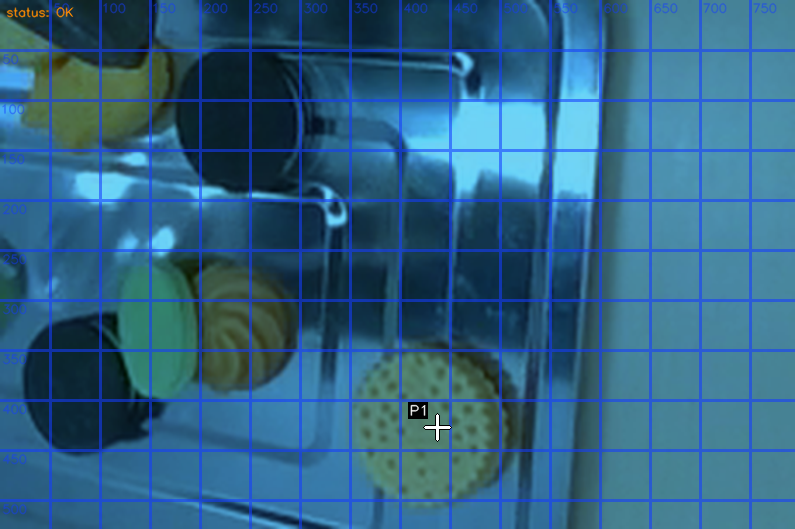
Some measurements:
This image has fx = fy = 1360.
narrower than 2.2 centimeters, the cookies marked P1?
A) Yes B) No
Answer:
B)
